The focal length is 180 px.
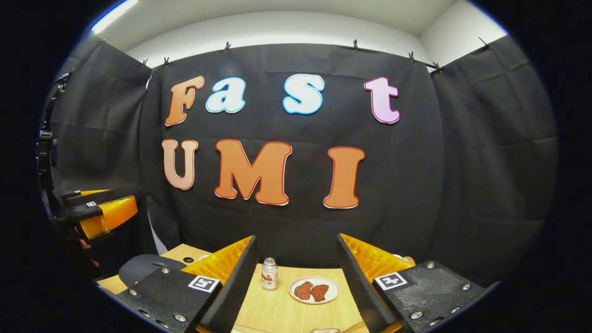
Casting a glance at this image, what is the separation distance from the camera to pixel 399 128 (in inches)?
27.93

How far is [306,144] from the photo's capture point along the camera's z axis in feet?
2.392

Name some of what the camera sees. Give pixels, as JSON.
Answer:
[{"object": "cooker", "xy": [146, 268]}]

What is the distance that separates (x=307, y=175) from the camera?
28.76 inches

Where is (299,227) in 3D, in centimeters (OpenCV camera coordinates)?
(1.6, 30.5, 73.5)

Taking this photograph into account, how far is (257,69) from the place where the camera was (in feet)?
2.393

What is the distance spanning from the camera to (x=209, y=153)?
74.1 centimetres

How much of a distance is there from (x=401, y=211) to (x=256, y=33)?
4.501 feet

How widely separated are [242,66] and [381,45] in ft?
3.102

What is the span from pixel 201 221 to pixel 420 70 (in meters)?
1.565

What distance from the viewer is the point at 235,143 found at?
73.8 cm

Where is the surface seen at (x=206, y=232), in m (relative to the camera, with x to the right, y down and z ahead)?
(-0.455, 0.387, 0.759)

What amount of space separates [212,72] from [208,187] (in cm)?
66.5

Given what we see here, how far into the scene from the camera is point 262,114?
2.413ft

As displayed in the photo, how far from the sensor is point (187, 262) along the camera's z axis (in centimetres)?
59.1
